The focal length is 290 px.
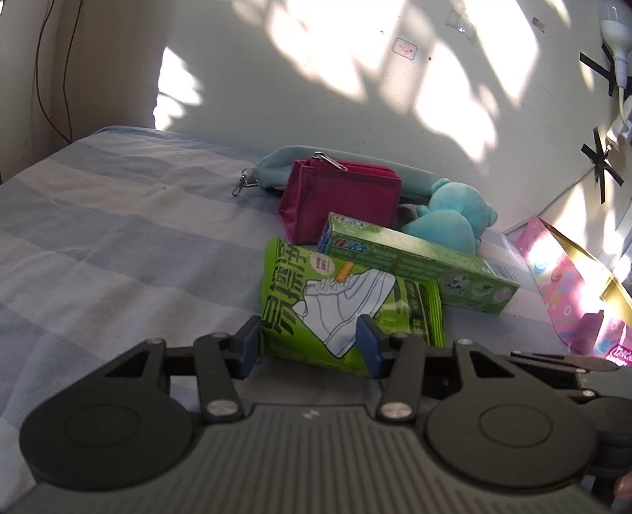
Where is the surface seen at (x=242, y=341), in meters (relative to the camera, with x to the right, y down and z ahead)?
(-0.025, 0.033, 0.106)

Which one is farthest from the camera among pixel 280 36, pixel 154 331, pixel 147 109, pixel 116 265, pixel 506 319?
pixel 147 109

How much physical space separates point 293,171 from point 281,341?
0.482ft

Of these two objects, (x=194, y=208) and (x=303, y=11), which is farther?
(x=303, y=11)

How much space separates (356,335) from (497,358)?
0.074 m

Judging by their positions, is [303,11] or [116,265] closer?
[116,265]

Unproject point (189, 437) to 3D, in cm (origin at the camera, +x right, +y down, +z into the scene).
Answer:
(-2.5, 3.8, 4.9)

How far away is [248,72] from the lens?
0.345 meters

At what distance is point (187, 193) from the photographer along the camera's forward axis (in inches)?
10.23

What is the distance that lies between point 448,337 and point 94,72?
1.940 feet

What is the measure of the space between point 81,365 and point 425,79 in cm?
47.2

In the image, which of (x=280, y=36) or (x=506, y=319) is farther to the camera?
(x=280, y=36)

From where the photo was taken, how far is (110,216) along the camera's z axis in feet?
0.665

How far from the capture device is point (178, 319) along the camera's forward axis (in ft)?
0.508

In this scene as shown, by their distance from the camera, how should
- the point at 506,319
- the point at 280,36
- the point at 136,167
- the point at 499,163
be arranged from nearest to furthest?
the point at 506,319 → the point at 136,167 → the point at 280,36 → the point at 499,163

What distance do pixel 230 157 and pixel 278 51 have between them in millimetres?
161

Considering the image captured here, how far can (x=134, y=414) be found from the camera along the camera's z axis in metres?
0.052

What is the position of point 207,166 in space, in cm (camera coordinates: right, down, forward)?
(-11.8, -10.2, 32.0)

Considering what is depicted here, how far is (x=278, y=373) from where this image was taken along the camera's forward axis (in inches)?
5.84

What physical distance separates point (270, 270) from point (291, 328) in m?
0.036

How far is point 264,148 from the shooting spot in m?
0.414

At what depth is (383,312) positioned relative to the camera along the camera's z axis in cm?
16.0

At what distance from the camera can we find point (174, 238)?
207 millimetres
